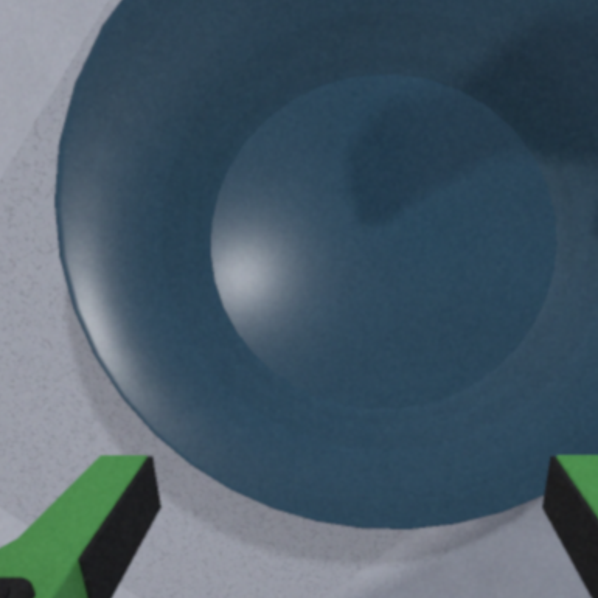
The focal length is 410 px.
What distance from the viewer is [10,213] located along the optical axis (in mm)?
191

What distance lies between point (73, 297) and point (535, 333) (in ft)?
0.616

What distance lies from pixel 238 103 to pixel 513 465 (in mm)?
186

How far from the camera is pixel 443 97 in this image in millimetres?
137

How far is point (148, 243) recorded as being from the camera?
17.1cm

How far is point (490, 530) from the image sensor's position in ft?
0.689

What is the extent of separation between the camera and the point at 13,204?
0.619 ft

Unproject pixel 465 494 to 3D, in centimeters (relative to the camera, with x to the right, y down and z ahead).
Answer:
(7.6, 8.7, 17.9)

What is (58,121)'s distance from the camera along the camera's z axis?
17.2 centimetres

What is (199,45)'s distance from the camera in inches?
5.44

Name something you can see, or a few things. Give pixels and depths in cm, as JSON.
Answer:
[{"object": "plate", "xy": [398, 191], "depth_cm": 15.2}]

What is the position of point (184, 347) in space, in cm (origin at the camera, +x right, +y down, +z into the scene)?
(-4.8, 2.0, 18.6)

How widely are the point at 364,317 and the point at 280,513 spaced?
0.124 metres

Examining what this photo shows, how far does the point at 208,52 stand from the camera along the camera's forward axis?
0.139m
